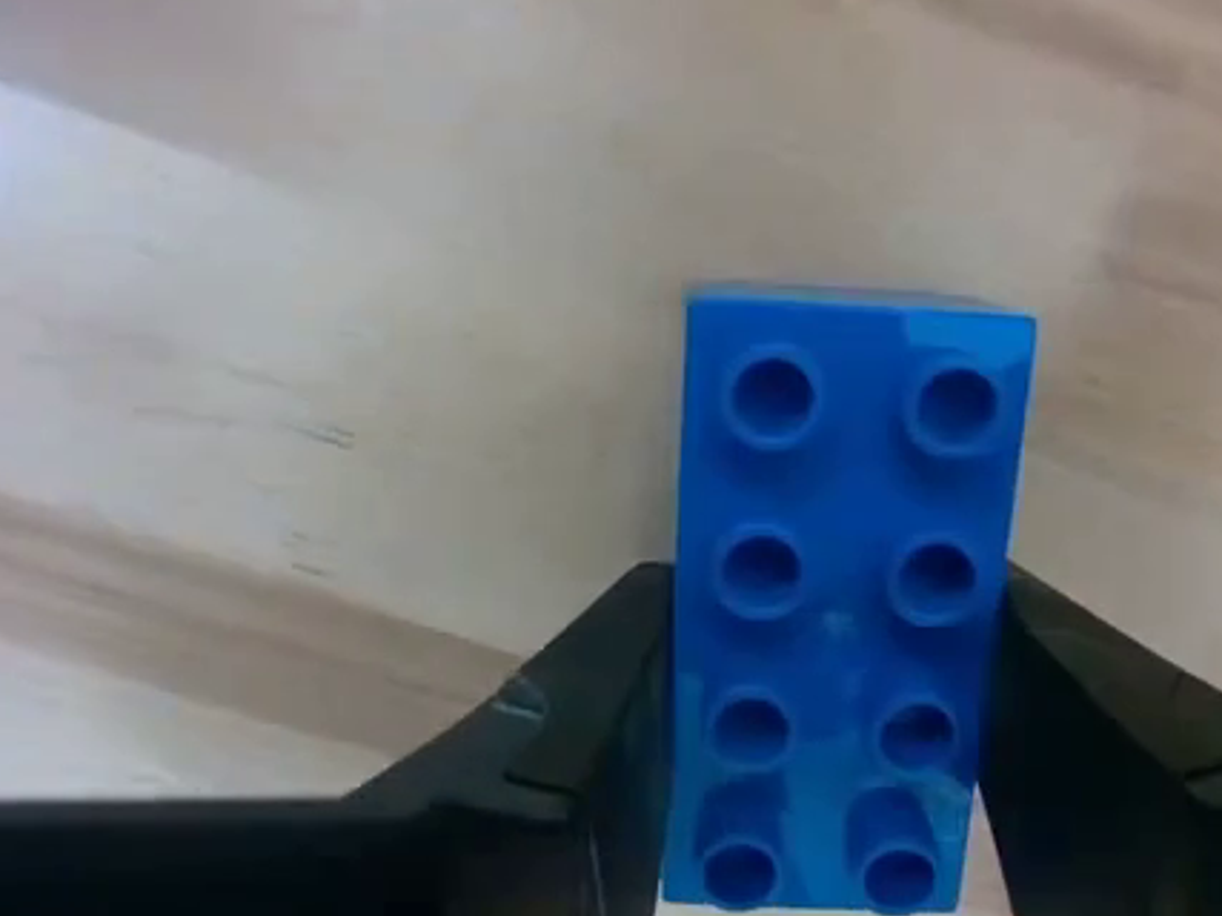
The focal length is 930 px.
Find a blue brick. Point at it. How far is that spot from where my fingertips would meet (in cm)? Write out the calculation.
Where the fingertips would meet: pixel (837, 610), depth ≈ 10.9 cm
Blue brick: pixel (854, 387), depth ≈ 8.7 cm
Forward = object depth - fingertip depth = 8.7 - 10.9 = -2.2 cm
Right of the fingertips ≈ -0.1 cm
Down from the fingertips ≈ -2.4 cm
Distance = √(forward² + right² + down²) = √((-2.2)² + (-0.1)² + (-2.4)²) = 3.3 cm
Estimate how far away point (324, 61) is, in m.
0.104
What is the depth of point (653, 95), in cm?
10.4
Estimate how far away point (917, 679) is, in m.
0.092
